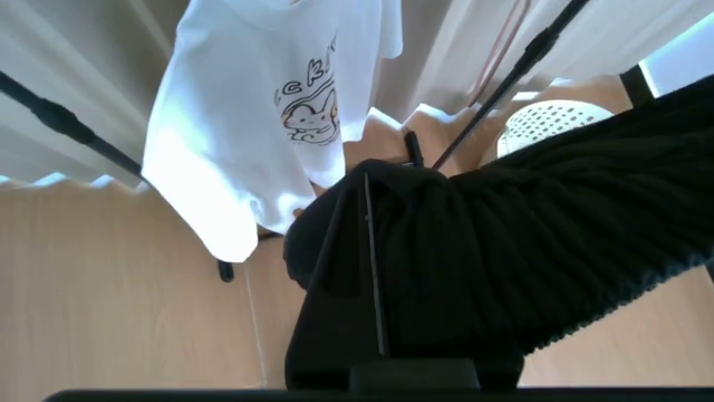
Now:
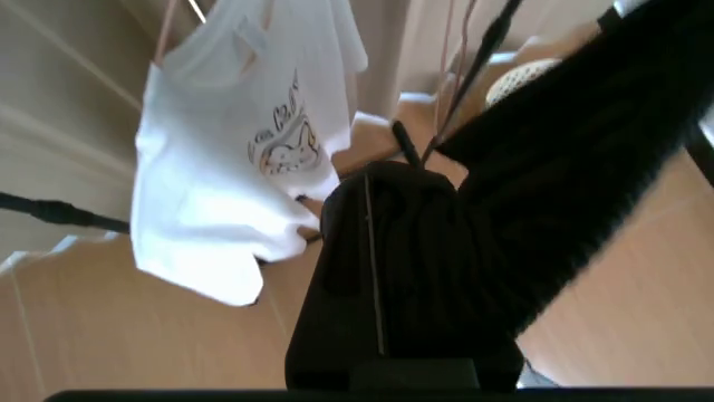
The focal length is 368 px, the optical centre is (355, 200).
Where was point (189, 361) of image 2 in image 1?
[150, 326]
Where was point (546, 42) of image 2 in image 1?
[569, 85]
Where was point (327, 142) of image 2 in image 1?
[344, 123]
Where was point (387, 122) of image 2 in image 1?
[400, 128]
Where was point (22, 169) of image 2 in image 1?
[28, 83]
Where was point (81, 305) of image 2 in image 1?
[52, 247]
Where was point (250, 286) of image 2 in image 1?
[242, 242]
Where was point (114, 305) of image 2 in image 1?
[85, 254]
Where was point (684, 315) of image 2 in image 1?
[655, 378]
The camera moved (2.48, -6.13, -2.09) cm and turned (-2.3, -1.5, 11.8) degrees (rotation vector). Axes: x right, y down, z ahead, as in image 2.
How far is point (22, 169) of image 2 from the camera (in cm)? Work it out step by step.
Same point in image 1: (28, 83)
Lens distortion: small
Without the rotation = (28, 83) rotated by (2.3, 1.5, -11.8) degrees = (24, 137)
Shift in y = 137 - 169 = -32 px
Pixels from centre = 137 - 200 = -63 px
Depth = (focal length * move down - pixels from centre * move ahead) / shift = (368 * (-6.13) - (-63) * (-2.09)) / (-32) = (-2255.84 - 131.67) / (-32) = -2387.51 / (-32) = 74.6 cm
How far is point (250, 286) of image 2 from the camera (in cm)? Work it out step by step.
Same point in image 1: (242, 242)
Lens distortion: small
Without the rotation = (242, 242) rotated by (2.3, 1.5, -11.8) degrees = (262, 248)
Shift in y = 248 - 286 = -38 px
Pixels from centre = 248 - 200 = 48 px
Depth = (focal length * move down - pixels from centre * move ahead) / shift = (368 * (-6.13) - 48 * (-2.09)) / (-38) = (-2255.84 - (-100.32)) / (-38) = -2155.52 / (-38) = 56.7 cm
